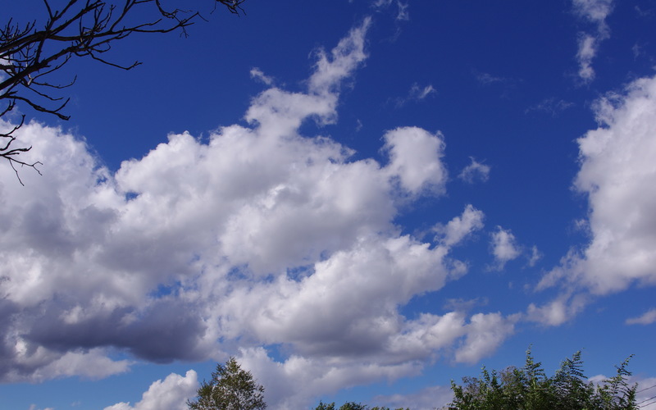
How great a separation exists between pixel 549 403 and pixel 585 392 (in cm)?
91

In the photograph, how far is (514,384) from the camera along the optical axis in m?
12.5

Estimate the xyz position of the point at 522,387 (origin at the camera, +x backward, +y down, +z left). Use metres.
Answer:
(-12.27, 4.55, -4.86)

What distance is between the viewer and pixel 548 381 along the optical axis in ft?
39.4

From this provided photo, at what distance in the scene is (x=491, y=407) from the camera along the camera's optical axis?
11914 millimetres

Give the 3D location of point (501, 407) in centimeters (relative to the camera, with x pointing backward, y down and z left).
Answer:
(-1200, 493, -423)

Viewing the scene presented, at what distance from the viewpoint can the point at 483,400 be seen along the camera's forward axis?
488 inches

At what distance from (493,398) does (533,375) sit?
3.90ft

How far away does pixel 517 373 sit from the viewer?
12.7m

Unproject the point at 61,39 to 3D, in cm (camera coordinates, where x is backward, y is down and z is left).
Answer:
(-370, -124, 200)

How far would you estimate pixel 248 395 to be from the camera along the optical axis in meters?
45.0

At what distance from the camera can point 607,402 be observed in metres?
11.0

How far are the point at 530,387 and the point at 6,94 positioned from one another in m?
11.9

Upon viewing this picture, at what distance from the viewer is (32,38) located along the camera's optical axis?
358cm

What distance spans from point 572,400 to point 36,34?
12.5m

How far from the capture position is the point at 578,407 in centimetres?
1134

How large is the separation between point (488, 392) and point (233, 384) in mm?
37016
